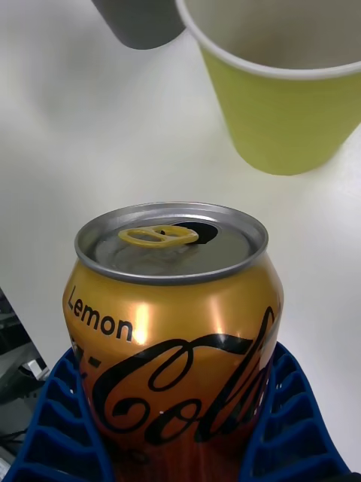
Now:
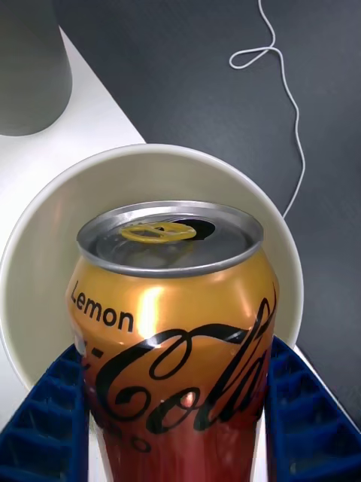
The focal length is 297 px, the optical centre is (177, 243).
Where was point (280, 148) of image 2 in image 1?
out of view
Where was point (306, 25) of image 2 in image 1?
out of view
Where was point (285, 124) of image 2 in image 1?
out of view
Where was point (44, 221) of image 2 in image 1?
out of view
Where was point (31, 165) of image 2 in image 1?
[167, 71]
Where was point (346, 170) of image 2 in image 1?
out of view
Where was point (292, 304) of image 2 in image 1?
out of view
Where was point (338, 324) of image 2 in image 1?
out of view
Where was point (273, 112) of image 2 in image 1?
out of view
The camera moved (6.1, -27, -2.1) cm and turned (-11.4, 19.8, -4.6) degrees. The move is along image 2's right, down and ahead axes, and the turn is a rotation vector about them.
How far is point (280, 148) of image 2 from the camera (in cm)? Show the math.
Same point in image 1: out of view, so can't triangulate
Estimated depth ≈ 114.4 cm
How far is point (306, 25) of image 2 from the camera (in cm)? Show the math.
Same point in image 1: out of view, so can't triangulate
Estimated depth ≈ 112.0 cm
